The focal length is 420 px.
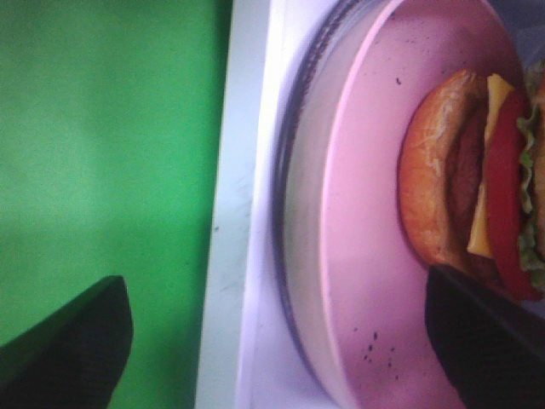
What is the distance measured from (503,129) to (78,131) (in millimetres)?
165

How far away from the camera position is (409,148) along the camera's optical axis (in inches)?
7.81

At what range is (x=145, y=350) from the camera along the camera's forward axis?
0.585 feet

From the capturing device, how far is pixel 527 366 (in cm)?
8.2

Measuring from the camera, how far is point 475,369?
0.319 feet

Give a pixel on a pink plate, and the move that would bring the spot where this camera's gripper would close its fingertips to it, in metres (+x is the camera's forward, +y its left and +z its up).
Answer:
(367, 213), offset (0.072, -0.043, 0.020)

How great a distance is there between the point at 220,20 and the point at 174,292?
0.408ft

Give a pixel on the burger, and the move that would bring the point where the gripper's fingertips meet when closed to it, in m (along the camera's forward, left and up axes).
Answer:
(468, 195), offset (0.063, -0.084, 0.028)

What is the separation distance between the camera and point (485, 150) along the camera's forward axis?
176 millimetres

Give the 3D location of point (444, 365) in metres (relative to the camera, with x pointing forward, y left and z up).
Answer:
(0.110, -0.044, -0.045)

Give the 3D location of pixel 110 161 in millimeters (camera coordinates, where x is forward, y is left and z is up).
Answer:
(168, 64, 11)

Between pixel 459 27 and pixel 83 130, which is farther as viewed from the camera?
pixel 459 27

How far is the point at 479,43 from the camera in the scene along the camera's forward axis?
0.207m

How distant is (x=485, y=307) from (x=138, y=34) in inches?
6.20

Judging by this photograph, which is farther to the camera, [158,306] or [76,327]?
[158,306]

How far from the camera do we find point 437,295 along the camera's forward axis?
4.52 inches

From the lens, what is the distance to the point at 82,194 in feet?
0.530

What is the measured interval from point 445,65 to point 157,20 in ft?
0.440
